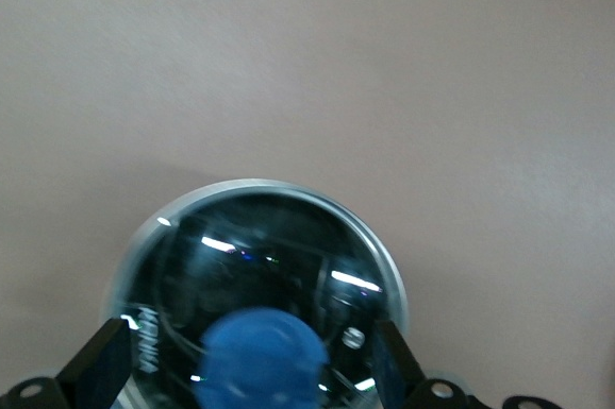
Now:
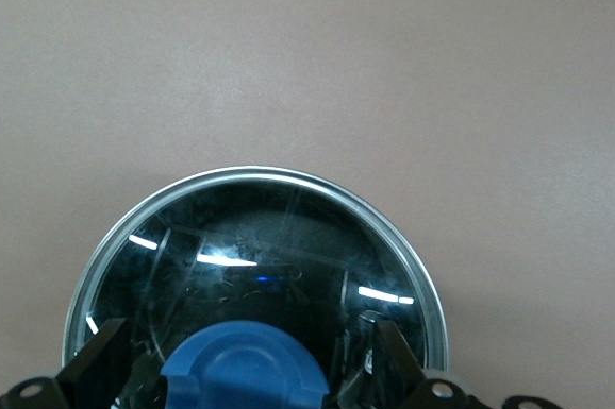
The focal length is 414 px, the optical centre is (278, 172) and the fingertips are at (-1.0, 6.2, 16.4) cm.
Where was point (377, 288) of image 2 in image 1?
[350, 274]
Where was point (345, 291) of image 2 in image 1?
[324, 276]
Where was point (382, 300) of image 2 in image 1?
[354, 285]
